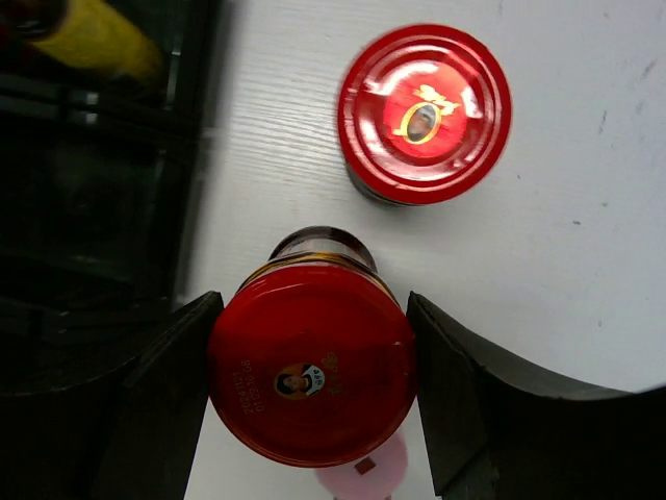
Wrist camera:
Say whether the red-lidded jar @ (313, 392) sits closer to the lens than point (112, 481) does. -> No
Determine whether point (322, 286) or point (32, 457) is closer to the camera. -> point (32, 457)
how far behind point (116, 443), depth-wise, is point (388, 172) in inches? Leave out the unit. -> 3.2
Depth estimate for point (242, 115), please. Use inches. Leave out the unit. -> 11.2
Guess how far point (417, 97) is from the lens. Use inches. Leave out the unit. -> 5.9
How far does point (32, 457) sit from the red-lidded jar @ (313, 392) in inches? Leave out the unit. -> 2.8
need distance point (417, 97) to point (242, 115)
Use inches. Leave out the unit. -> 6.7
